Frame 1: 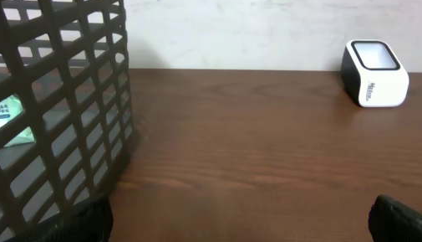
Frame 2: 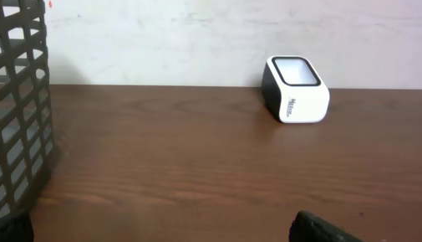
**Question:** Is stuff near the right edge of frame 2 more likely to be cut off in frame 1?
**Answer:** yes

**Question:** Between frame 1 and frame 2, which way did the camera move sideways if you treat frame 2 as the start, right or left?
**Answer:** left

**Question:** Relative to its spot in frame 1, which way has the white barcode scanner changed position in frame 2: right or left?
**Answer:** left

